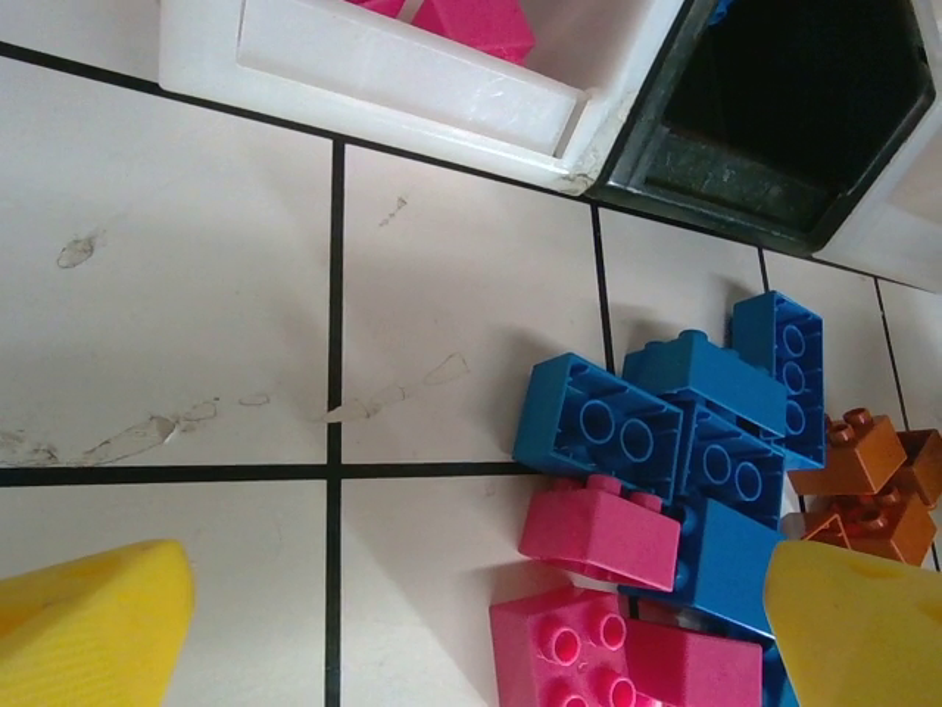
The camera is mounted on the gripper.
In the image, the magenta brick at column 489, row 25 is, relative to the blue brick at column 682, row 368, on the left.
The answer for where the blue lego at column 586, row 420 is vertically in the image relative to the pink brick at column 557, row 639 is up.
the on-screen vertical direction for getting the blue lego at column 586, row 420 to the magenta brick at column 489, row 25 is up
